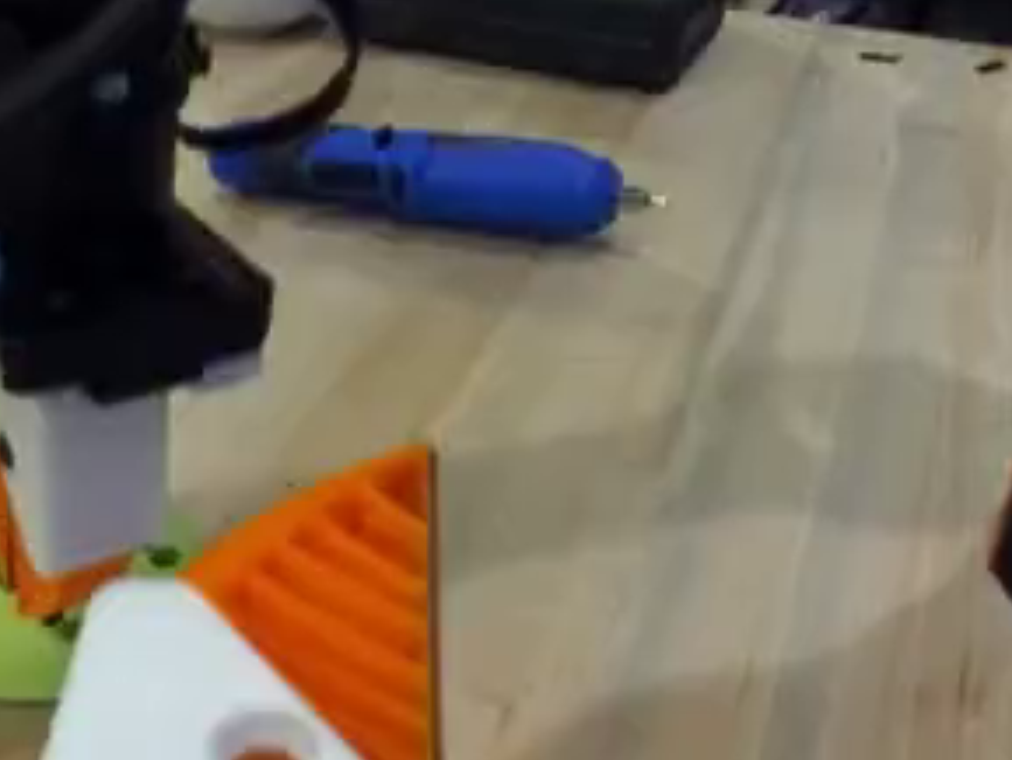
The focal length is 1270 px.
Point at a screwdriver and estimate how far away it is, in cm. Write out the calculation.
Pixel: (509, 187)
Edges: (211, 160), (661, 201)
Span in pixels = √((661 - 211)² + (201 - 160)²) = 452 px
Real span ≈ 23.0 cm
Distance = focal length · real span / span in pixels = 1270 · 23.0 / 452 = 64.6 cm
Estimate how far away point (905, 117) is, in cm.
76.7
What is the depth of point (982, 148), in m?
0.729
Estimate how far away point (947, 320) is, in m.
0.570
